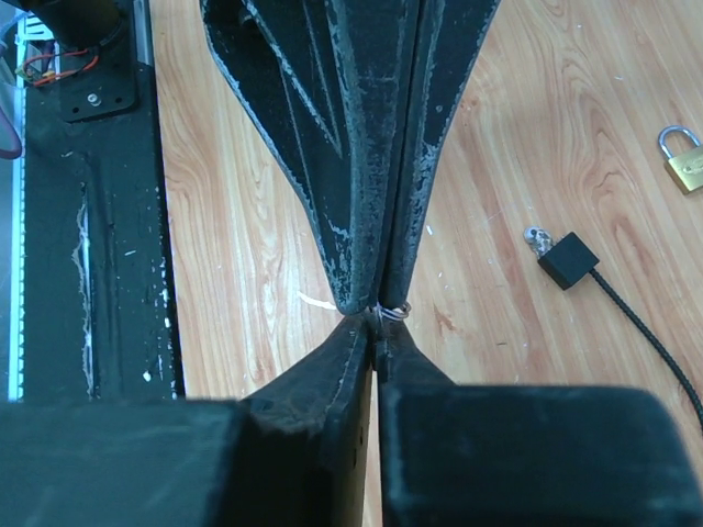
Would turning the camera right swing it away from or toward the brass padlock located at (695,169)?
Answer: Toward
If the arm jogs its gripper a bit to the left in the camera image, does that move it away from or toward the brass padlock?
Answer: Away from
